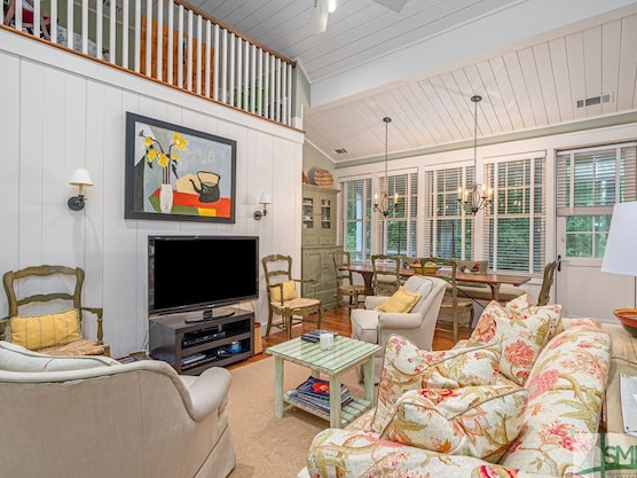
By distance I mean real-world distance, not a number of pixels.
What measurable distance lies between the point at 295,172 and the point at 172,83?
5.96ft

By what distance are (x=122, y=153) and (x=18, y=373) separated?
2436mm

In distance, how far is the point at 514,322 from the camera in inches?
76.6

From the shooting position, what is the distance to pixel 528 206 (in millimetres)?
5005

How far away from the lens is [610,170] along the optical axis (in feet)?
14.7

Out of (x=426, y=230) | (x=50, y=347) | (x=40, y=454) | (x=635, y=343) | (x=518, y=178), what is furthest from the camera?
(x=426, y=230)

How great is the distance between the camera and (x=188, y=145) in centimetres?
348

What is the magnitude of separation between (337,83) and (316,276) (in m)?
2.99

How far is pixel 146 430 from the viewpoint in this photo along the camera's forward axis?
1.27 m

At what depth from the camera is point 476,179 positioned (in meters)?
5.49

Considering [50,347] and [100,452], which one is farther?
[50,347]

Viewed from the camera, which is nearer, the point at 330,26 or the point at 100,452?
the point at 100,452

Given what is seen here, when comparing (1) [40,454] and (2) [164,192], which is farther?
(2) [164,192]

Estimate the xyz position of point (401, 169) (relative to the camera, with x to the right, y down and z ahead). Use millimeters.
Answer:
(1566, -1313, 6355)

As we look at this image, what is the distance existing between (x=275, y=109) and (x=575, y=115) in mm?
4045

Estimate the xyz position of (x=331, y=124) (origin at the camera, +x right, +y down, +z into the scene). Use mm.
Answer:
(240, -2026, 6005)

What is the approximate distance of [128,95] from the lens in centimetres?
310

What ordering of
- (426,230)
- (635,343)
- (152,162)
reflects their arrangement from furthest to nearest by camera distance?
(426,230), (152,162), (635,343)

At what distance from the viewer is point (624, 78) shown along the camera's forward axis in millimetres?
3753

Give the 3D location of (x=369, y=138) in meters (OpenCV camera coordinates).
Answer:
(0.93, -1.84, 6.17)

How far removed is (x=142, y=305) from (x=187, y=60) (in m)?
2.57

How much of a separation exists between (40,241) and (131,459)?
2127 mm

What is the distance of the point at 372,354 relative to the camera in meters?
2.38
